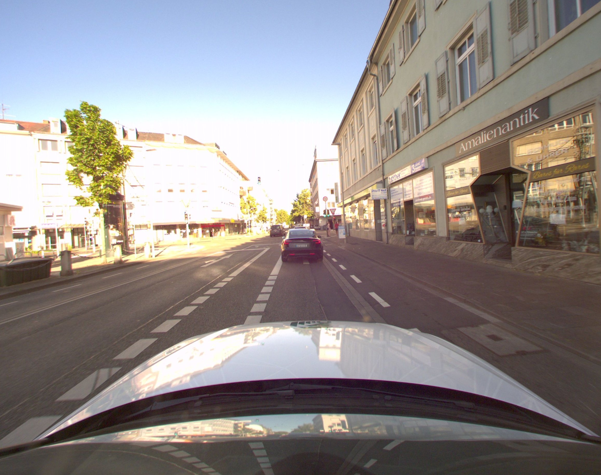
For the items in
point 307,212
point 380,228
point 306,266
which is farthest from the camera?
point 307,212

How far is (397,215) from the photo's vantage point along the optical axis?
47.1 feet

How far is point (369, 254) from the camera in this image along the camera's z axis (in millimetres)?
11112

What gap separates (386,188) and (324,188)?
43339 millimetres

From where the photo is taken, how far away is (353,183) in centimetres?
2282

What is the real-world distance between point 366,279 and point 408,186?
6.90 m

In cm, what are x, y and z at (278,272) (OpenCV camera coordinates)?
(-74, 117, 860)

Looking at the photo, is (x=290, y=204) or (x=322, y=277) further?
(x=290, y=204)

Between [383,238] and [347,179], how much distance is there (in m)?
11.6

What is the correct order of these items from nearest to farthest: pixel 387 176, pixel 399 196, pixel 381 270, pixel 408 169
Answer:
pixel 381 270
pixel 408 169
pixel 399 196
pixel 387 176

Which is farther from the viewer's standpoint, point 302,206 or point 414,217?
point 302,206

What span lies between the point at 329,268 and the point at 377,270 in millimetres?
1956

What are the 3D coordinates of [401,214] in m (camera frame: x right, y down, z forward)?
(5.86, -1.28, 14.31)

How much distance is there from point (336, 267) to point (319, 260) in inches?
55.4

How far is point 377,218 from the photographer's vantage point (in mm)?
17287

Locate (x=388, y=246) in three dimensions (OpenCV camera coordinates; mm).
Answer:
(4937, 476, 13870)

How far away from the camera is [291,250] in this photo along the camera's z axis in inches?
405

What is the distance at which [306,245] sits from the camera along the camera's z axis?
33.7ft

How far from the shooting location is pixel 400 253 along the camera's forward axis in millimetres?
10858

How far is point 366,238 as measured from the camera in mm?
19865

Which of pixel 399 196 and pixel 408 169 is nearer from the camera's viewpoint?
pixel 408 169

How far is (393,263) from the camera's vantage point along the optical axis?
8.34m

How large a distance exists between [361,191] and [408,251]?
32.2ft
